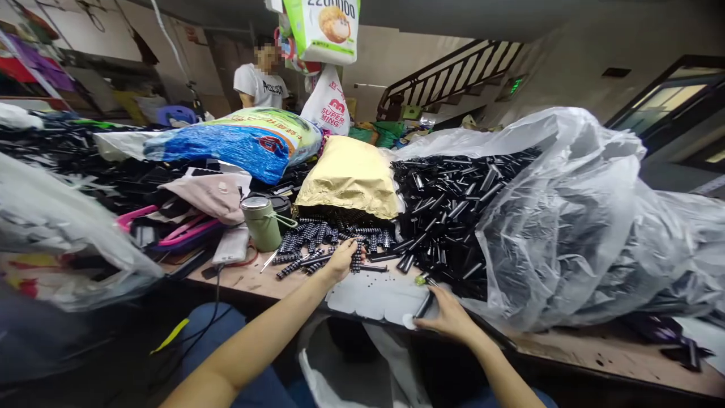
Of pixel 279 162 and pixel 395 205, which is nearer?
pixel 395 205

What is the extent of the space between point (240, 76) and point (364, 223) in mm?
1673

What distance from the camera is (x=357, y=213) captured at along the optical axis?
2.113 ft

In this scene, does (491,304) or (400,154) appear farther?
(400,154)

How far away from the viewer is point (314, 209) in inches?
27.04

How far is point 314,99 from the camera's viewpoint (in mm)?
1071

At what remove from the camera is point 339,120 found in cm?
117.6

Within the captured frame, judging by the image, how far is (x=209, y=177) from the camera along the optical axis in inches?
18.63

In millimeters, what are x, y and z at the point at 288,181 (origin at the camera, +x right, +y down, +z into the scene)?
(-304, -114, 761)

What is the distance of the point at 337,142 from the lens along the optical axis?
2.925 feet

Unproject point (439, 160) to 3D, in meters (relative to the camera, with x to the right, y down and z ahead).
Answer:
(0.345, -0.236, 0.762)

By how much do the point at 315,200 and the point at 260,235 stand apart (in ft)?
0.670

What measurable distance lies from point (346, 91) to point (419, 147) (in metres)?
3.889

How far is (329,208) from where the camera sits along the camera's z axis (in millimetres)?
699

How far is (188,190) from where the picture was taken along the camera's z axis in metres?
0.420

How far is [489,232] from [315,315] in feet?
1.866

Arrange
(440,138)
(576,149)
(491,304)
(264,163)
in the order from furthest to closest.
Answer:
1. (440,138)
2. (264,163)
3. (576,149)
4. (491,304)

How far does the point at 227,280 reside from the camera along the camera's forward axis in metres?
0.448

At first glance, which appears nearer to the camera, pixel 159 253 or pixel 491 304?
pixel 491 304

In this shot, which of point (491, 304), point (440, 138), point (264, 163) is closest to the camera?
point (491, 304)

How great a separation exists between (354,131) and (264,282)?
2.479 metres

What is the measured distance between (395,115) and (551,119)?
2.983 m

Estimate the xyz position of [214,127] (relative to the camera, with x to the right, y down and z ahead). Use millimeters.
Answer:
(-522, -353, 642)
